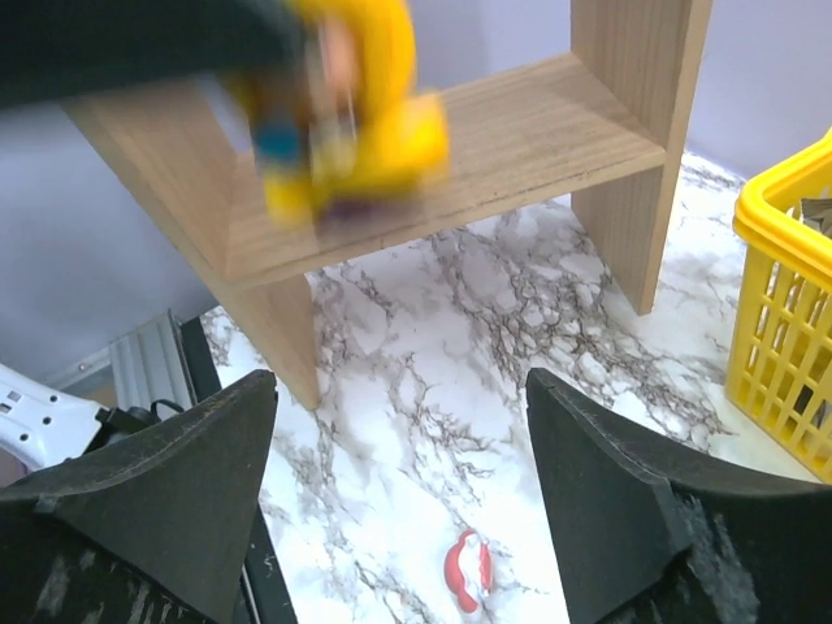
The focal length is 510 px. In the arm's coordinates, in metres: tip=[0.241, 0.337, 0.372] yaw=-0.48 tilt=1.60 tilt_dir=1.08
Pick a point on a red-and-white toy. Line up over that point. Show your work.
Red-and-white toy: pixel (469, 579)
Spot straight below the gripper: (398, 382)
Error right in the image: about -0.015 m (measured parallel to the ground, though from here the point appears right of the landing spot)
Error up in the image: about 0.022 m (measured parallel to the ground, though from here the point appears below the landing spot)
Image right, in the arm's axes = (cos(yaw), sin(yaw)) = (cos(-0.48), sin(-0.48)) = (0.887, -0.462)
Image up, in the arm's axes = (-sin(yaw), cos(yaw)) = (0.462, 0.887)
Move = error right * image right + error up * image up = -0.015 * (0.887, -0.462) + 0.022 * (0.462, 0.887) = (-0.003, 0.026) m
Target = tip + move = (0.241, 0.337) + (-0.003, 0.026) = (0.238, 0.363) m
Distance to move = sqrt((-0.003)^2 + 0.026^2) = 0.026 m
Lined up already (within 0.02 m)? 0.026 >= 0.02, so no
